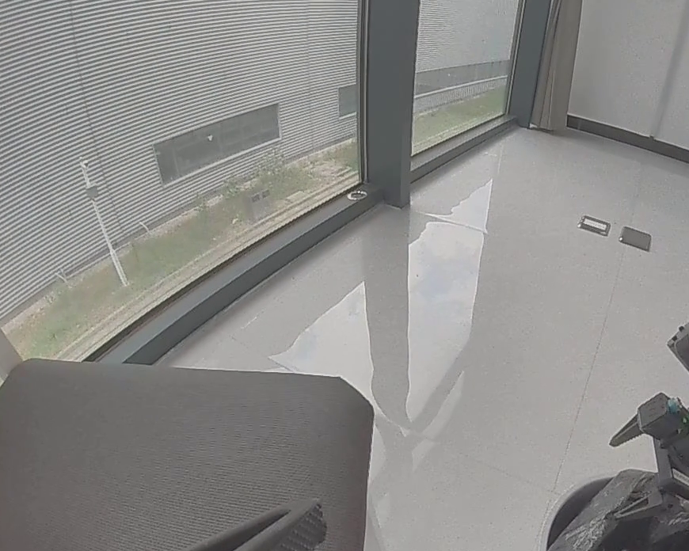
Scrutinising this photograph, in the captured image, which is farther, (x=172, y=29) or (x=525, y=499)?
(x=172, y=29)

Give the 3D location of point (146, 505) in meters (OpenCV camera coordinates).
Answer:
(-0.142, 0.146, 0.257)

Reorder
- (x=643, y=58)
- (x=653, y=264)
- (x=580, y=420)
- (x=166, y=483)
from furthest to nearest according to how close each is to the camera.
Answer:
(x=643, y=58) > (x=653, y=264) > (x=580, y=420) > (x=166, y=483)

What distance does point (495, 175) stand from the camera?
5.770 feet

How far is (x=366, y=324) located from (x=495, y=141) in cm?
164.9

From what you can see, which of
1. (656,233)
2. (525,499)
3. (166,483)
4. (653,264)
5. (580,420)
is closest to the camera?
(166,483)

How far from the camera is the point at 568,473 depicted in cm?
63.0

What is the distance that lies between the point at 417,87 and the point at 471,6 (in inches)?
21.75

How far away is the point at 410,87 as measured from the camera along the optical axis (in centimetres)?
130.4

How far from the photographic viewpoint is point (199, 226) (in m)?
1.10

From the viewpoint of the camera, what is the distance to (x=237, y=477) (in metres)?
0.27

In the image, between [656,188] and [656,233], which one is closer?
[656,233]

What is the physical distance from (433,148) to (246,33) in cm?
109.7

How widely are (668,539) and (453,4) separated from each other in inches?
76.77

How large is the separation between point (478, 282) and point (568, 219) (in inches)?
23.25

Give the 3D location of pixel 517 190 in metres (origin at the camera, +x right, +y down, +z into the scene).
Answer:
(0.711, -0.374, 1.626)

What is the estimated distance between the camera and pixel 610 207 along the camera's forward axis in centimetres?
148.6

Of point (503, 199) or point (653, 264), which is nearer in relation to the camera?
point (653, 264)

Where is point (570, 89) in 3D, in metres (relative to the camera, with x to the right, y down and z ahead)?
(1.330, -1.220, 2.198)

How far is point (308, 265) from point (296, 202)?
0.22 m

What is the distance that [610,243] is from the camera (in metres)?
1.25

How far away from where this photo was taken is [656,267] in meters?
1.11

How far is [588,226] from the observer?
135.2cm
